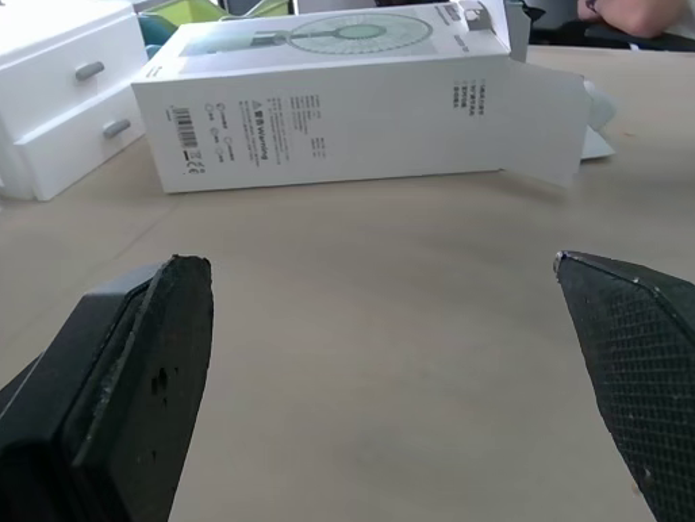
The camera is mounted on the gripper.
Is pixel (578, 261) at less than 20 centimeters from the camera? yes
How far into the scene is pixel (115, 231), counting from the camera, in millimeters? 351 millimeters
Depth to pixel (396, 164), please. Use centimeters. 37.4 centimeters
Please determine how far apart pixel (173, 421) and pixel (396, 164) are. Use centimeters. 31.8 centimeters
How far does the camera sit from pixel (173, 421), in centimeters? 7.5 centimeters
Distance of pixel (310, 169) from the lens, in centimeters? 37.3 centimeters
